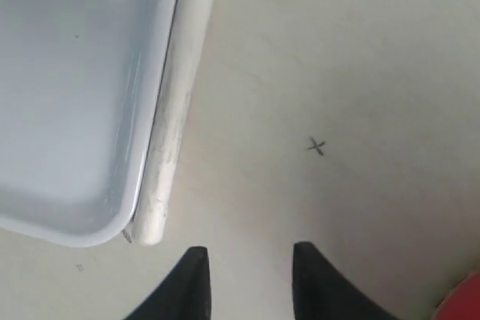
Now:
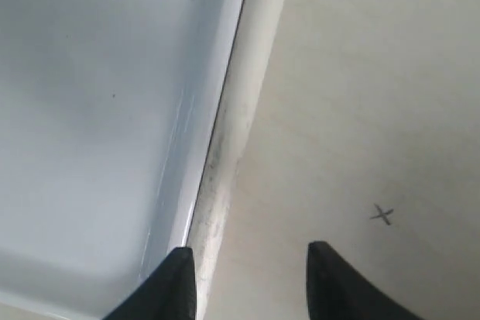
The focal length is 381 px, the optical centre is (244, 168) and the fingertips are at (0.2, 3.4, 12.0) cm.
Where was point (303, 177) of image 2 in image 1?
[247, 112]
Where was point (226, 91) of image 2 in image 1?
[174, 30]
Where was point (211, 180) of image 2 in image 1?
[163, 111]
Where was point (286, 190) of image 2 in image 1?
[232, 123]
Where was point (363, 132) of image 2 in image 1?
[299, 72]
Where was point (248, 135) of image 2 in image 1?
[197, 70]
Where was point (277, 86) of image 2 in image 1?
[222, 26]
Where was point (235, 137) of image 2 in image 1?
[184, 72]
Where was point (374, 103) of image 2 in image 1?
[309, 45]
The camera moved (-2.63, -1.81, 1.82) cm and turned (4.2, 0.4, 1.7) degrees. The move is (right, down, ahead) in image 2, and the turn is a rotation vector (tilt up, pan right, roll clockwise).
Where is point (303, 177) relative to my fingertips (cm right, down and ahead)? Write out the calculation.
Same point in image 1: (247, 112)
Lens distortion: small
Without the rotation = (247, 112) rotated by (-4.2, -0.4, -1.7) degrees = (243, 140)
Parallax in x = 243 - 303 = -60 px
Pixels from centre = 243 - 244 = -1 px
Depth = (focal length * move right - pixels from centre * move ahead) / parallax = (381 * (-2.63) - (-1) * 1.82) / (-60) = (-1002.03 - (-1.82)) / (-60) = -1000.21 / (-60) = 16.7 cm
Right of the camera = (x - centre x) * depth / focal length = (303 - 244) * 16.7 / 381 = 2.6 cm
Down from the camera = (y - centre y) * depth / focal length = (177 - 168) * 16.7 / 381 = 0.4 cm
Offset = (right, down, depth) - fingertips = (2.6, 0.4, 16.7) - (0.2, 3.4, 12.0) = (2.4, -3.0, 4.7) cm
Would the fingertips close on that exact spot? no
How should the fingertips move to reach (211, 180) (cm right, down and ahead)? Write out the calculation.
Same point in image 1: (163, 111)
Lens distortion: small
Without the rotation = (163, 111) rotated by (-4.2, -0.4, -1.7) degrees = (160, 142)
Parallax in x = 160 - 211 = -51 px
Pixels from centre = 160 - 244 = -84 px
Depth = (focal length * move right - pixels from centre * move ahead) / parallax = (381 * (-2.63) - (-84) * 1.82) / (-51) = (-1002.03 - (-152.88)) / (-51) = -849.15 / (-51) = 16.6 cm
Right of the camera = (x - centre x) * depth / focal length = (211 - 244) * 16.6 / 381 = -1.4 cm
Down from the camera = (y - centre y) * depth / focal length = (180 - 168) * 16.6 / 381 = 0.5 cm
Offset = (right, down, depth) - fingertips = (-1.4, 0.5, 16.6) - (0.2, 3.4, 12.0) = (-1.6, -2.9, 4.6) cm
Would the fingertips close on that exact spot? no
